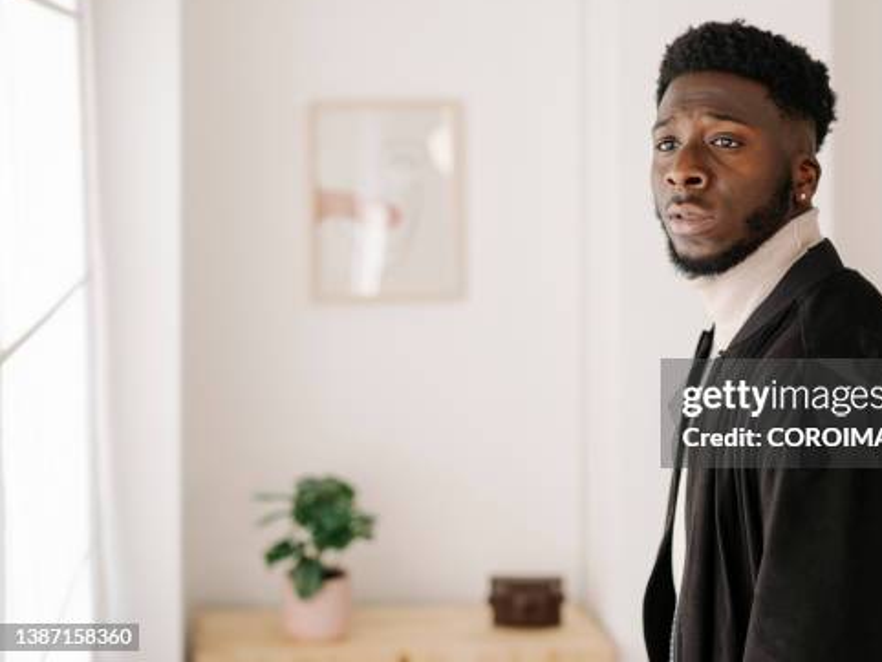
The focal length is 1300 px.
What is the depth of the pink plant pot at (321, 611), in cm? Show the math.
Edges: (342, 572), (342, 638)
Actual size ≈ 14.8 cm
Apparent size = 638 - 572 = 66 px
Depth = focal length × actual size / apparent size = 1300 × 14.8 / 66 = 291.5 cm
